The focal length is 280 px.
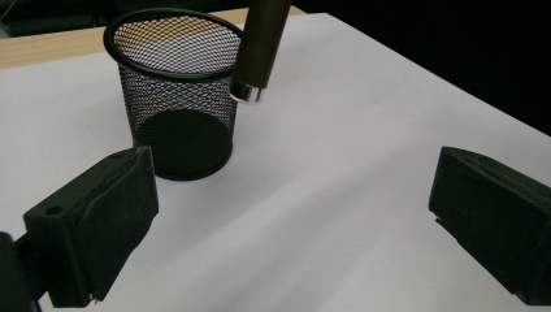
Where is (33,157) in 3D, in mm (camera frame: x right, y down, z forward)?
(-183, 1, 211)

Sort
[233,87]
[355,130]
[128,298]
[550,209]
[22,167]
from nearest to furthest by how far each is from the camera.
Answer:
[550,209], [233,87], [128,298], [22,167], [355,130]

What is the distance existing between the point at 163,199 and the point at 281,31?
5.85 inches

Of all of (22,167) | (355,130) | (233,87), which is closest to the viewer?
(233,87)

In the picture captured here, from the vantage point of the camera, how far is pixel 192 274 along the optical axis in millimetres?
179

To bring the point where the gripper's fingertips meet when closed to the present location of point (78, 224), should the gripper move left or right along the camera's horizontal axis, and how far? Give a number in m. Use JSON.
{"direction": "left", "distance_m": 0.050}

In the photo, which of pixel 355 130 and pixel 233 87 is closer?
pixel 233 87

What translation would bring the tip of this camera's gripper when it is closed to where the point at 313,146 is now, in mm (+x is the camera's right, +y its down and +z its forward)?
(29, -12, 173)

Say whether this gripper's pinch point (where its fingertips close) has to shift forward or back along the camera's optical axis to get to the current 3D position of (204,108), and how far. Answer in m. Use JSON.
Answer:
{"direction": "forward", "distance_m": 0.068}

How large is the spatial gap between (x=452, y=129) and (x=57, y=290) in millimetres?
414

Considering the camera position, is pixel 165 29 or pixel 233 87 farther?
pixel 165 29

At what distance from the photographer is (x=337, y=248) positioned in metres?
0.213

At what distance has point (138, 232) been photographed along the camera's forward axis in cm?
8.0

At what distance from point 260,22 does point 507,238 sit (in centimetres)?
11.4

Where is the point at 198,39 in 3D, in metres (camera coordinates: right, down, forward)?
(-0.060, -0.090, 0.218)

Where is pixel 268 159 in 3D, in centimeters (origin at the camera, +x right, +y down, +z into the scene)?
(-0.7, 0.3, 25.9)

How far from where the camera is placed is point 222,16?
488 millimetres

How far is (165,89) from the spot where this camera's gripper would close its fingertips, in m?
0.096

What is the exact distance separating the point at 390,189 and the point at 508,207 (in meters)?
0.208

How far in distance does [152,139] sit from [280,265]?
0.124 meters

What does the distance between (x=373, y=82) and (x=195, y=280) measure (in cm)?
34.7

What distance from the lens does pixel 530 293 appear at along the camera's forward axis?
0.204ft

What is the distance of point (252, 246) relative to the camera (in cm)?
20.0

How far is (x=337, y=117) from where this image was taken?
0.325 metres

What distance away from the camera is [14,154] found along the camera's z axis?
0.689 ft

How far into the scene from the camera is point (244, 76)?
0.132 meters
